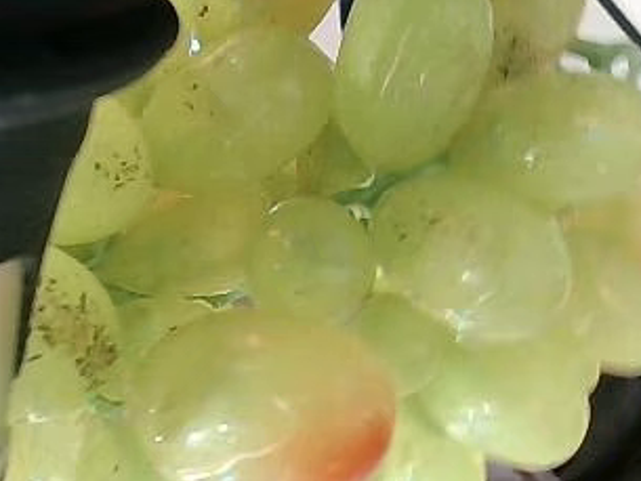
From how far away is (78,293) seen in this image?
103mm

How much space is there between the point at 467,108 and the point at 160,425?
5.9 cm

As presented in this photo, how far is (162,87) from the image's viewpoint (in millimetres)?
99

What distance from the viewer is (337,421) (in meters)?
0.091

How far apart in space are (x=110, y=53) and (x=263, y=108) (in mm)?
41

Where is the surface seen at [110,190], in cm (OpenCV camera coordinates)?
(-2.9, -0.7, 9.8)

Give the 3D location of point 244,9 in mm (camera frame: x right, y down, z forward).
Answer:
(-11, -35, 100)

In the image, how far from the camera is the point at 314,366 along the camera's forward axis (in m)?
0.091

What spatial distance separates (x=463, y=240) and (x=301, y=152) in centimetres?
2.8

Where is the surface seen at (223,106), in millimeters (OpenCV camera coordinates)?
(-14, -19, 96)

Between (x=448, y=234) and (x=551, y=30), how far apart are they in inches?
1.63

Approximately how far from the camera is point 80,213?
0.098m

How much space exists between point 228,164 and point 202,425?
0.124 ft

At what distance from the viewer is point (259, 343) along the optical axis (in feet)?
0.296

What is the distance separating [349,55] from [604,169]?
3.9cm

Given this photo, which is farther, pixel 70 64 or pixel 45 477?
pixel 45 477

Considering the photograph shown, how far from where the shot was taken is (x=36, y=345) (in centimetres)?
9.6

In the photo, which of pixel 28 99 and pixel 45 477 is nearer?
pixel 28 99

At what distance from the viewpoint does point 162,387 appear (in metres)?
0.088

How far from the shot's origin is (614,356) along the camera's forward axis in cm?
10.6
